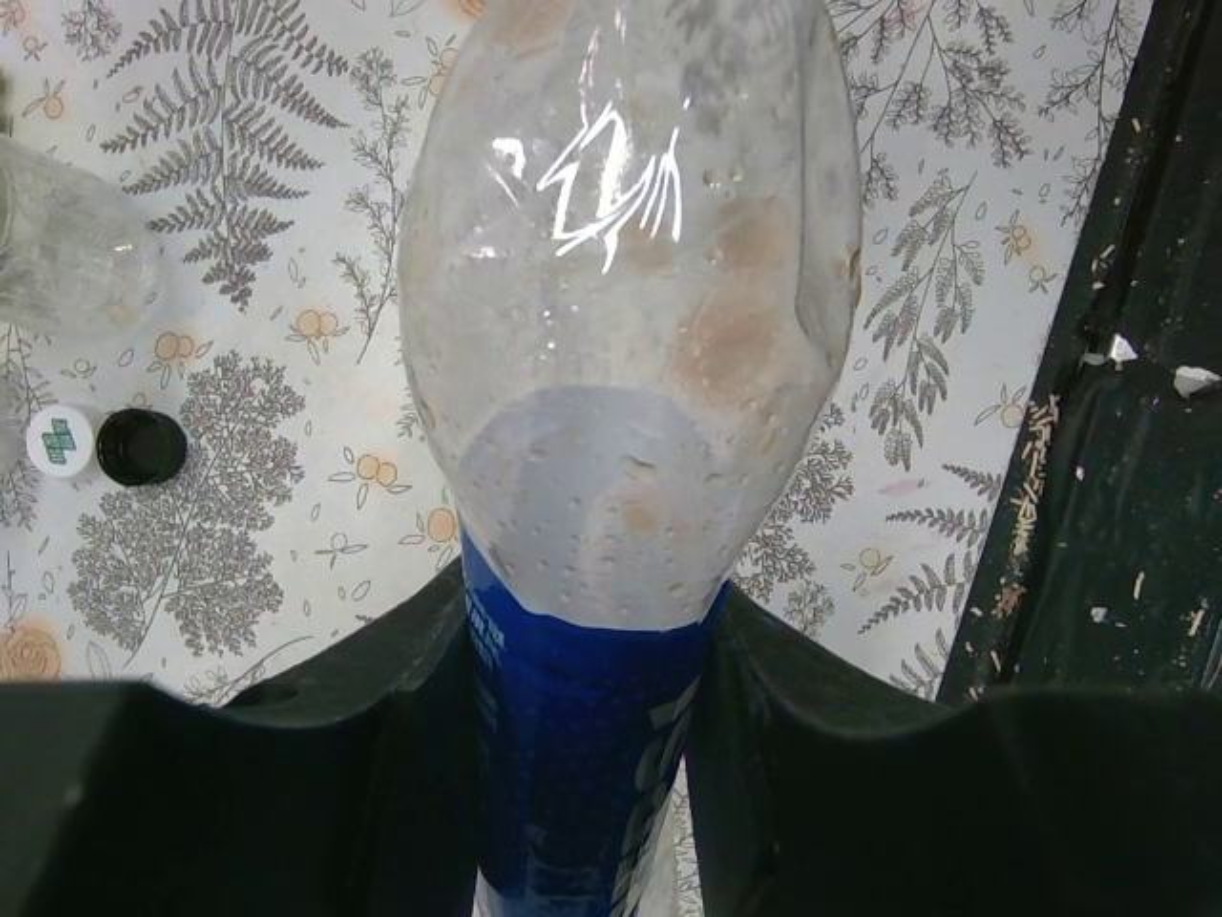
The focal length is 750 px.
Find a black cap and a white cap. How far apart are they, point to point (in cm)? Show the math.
Black cap: at (142, 444), depth ≈ 29.4 cm
White cap: at (58, 438), depth ≈ 28.8 cm
Gap in the image plane ≈ 3.0 cm
Depth gap = 29.4 - 28.8 = 0.6 cm
Distance = sqrt(gap in the image plane^2 + depth gap^2) = sqrt(3.0^2 + 0.6^2) = 3.1 cm
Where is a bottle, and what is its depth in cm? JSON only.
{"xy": [631, 239], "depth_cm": 7.2}
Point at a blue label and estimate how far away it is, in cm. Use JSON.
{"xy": [583, 705], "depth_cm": 8.8}
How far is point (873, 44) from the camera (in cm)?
27.3
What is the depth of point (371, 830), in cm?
6.0
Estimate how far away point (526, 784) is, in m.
0.098
